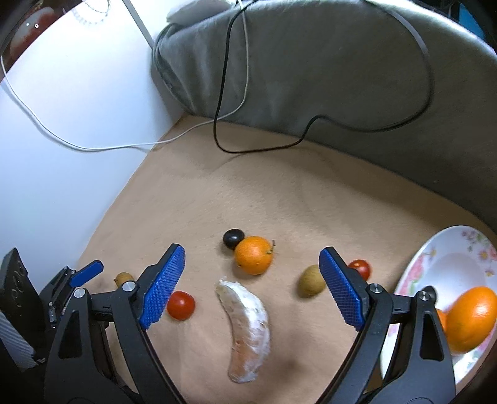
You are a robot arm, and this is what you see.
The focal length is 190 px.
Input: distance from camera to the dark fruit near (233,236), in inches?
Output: About 7.4 inches
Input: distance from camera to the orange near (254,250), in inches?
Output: About 6.4 inches
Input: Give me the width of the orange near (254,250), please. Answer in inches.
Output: About 1.3 inches
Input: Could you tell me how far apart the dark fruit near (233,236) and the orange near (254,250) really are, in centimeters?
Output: About 3.4 centimeters
